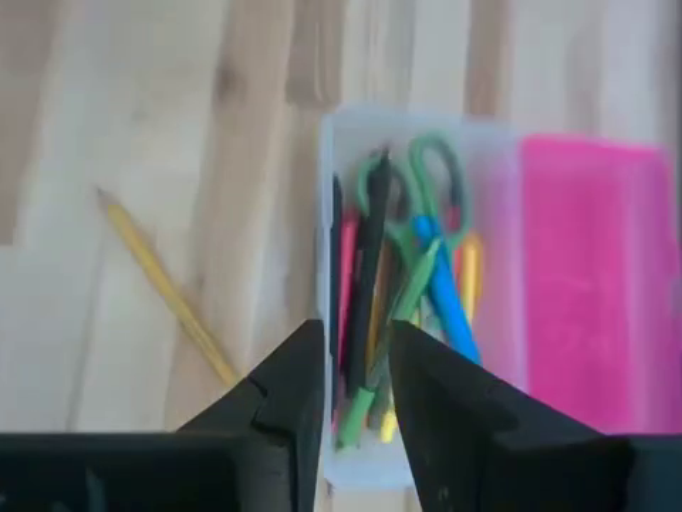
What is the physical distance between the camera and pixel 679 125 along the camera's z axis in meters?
0.414

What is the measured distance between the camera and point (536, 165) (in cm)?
33.9

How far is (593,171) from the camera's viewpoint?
351 mm

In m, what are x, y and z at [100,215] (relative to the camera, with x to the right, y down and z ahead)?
(-0.130, -0.022, 0.241)

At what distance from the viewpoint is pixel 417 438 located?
0.086 m

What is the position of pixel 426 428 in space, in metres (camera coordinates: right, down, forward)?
(0.015, 0.030, 0.081)

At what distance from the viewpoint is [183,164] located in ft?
0.853

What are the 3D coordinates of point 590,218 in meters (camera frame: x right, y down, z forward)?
(0.187, -0.028, 0.358)

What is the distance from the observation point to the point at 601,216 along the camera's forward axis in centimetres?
36.2

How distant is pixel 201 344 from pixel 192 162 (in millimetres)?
104

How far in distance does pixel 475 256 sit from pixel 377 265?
65 millimetres

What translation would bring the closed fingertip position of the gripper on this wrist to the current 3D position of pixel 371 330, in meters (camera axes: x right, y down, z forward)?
(0.014, 0.025, 0.165)

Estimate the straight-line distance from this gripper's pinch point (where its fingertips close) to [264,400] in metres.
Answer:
0.046

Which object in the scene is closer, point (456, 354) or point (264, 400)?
point (264, 400)

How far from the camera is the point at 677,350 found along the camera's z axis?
344 mm

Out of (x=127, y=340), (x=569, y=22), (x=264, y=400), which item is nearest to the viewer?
(x=264, y=400)

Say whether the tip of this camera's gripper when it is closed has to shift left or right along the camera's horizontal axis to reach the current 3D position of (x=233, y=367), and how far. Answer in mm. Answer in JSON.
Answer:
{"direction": "left", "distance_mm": 66}

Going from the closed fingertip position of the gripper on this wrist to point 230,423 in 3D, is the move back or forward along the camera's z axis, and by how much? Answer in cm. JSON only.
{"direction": "back", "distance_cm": 5.0}

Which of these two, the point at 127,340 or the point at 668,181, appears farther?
the point at 668,181

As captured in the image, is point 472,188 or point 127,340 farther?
point 472,188

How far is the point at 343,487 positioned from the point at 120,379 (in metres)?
0.146

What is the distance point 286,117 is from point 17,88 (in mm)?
146

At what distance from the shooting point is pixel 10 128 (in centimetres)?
22.9

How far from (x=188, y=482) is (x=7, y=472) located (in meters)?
0.014

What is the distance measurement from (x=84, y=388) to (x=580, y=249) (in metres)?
0.342

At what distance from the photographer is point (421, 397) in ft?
0.273

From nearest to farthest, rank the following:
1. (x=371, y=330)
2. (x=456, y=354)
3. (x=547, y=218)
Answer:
(x=456, y=354) → (x=371, y=330) → (x=547, y=218)
